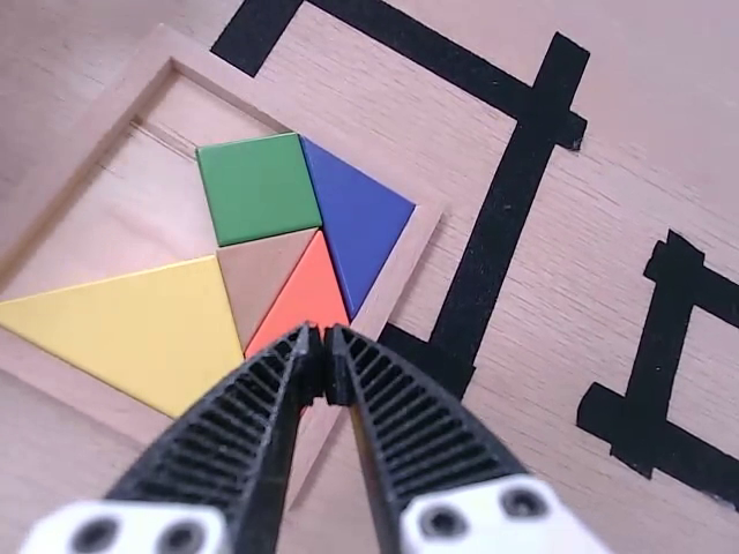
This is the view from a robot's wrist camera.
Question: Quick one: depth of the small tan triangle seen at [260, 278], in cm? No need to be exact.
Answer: About 17 centimeters

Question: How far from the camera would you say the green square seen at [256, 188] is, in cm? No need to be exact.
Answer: About 18 centimeters

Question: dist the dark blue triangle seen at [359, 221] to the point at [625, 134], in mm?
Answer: About 131 millimeters

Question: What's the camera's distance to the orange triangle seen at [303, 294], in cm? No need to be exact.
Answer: About 17 centimeters

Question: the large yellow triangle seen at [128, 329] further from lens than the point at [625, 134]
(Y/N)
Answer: N

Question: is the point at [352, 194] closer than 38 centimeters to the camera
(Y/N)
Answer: Y

